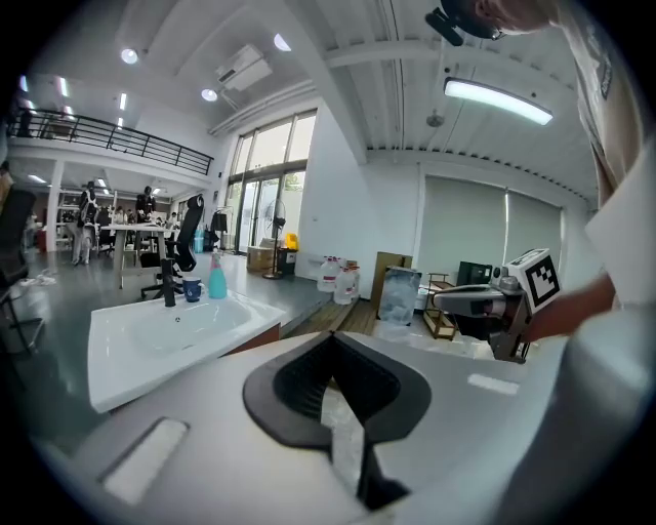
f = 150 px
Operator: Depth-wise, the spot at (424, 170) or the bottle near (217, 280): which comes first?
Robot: The bottle near (217, 280)
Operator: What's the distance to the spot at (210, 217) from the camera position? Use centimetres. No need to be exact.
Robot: 445 centimetres
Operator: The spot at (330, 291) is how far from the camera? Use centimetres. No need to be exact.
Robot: 229 centimetres
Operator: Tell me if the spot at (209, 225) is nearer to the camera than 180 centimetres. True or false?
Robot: False
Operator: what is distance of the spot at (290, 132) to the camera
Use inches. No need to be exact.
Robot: 137 inches
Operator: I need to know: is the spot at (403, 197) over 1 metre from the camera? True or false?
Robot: True
